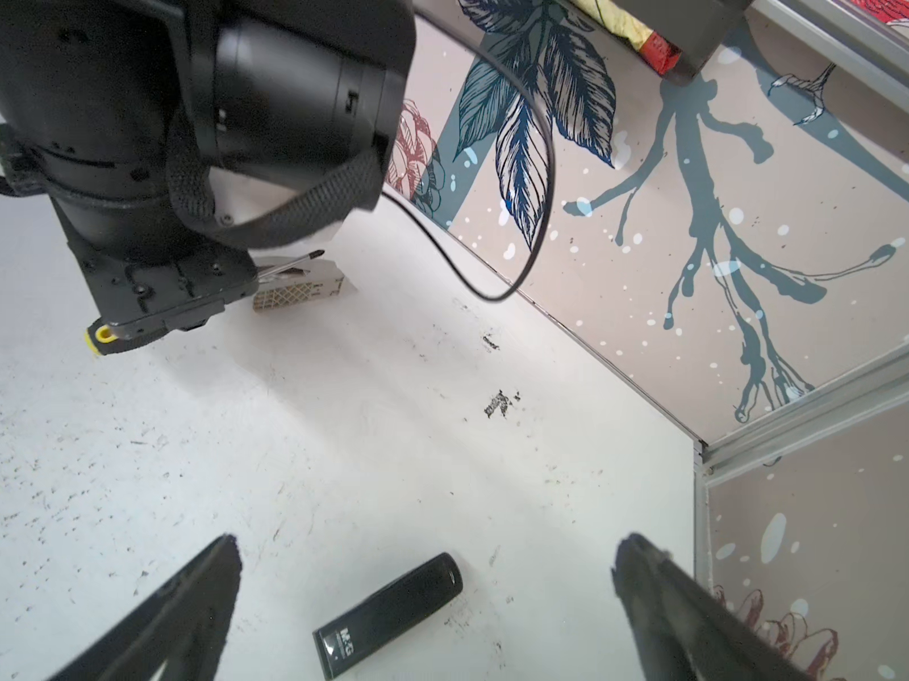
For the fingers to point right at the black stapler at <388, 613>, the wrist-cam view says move down.
